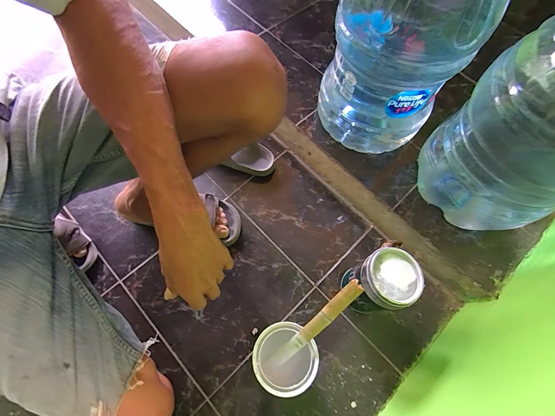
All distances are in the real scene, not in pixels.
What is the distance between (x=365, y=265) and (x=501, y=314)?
10.40 inches

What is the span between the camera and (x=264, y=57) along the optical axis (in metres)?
0.285

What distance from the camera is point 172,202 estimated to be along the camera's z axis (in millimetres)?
279

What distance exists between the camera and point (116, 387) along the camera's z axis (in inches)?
16.00

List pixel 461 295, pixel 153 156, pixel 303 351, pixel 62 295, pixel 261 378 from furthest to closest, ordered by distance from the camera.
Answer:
pixel 461 295 > pixel 303 351 > pixel 261 378 > pixel 62 295 > pixel 153 156

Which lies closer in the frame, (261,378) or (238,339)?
(261,378)

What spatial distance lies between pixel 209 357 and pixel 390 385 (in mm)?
365

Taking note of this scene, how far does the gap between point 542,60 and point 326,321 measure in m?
0.459

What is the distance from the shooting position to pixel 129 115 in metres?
0.262

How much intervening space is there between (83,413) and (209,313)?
0.246 m

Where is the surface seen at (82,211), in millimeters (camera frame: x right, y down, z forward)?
(-463, 8, 660)

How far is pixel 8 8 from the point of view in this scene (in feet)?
2.704

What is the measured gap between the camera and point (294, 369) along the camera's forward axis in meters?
0.525

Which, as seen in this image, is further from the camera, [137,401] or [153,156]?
[137,401]

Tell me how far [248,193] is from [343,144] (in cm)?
25.9

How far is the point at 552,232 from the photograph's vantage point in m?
0.575

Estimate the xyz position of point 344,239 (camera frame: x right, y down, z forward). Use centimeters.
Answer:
(16.1, 7.6, 66.6)

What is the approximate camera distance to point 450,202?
52.4 centimetres

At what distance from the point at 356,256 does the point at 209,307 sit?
1.148 feet

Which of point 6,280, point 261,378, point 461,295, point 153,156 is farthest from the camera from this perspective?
point 461,295

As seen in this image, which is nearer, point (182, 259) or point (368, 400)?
point (182, 259)

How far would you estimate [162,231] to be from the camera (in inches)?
11.06

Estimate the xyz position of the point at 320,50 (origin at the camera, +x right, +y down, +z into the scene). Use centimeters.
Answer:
(12.4, -45.3, 80.0)
